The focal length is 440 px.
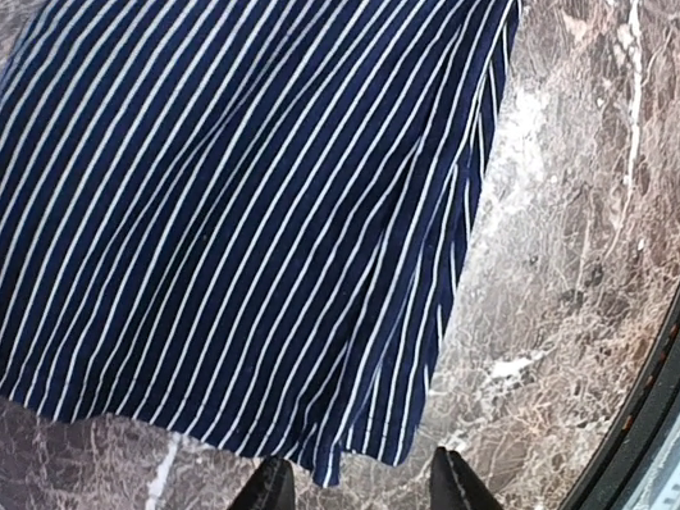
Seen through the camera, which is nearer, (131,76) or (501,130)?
(131,76)

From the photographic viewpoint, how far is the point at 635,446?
19.2 centimetres

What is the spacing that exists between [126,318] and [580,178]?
0.616ft

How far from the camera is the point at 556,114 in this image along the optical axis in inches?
6.39

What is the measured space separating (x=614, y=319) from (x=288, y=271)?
152 mm

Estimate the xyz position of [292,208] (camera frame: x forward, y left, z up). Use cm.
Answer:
(14.4, 1.6, 1.5)

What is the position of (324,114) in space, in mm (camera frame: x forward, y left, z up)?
(142, 5, 47)

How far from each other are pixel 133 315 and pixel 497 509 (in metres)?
0.126

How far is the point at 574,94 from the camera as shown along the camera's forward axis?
16.3 cm

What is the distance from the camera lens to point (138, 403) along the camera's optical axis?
0.466ft

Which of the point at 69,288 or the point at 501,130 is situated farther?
the point at 501,130

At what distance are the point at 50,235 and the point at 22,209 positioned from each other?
15 millimetres

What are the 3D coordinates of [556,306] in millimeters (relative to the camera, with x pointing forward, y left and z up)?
(171, -92, -23)

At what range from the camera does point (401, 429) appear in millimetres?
158

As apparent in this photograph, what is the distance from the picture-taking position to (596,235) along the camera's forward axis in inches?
6.75

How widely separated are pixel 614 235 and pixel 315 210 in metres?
0.136

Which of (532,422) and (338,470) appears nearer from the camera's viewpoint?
(338,470)

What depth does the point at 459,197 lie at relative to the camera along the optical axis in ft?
0.503

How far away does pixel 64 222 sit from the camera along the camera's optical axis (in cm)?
13.3

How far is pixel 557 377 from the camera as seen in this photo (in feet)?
0.575

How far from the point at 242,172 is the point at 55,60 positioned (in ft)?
0.277
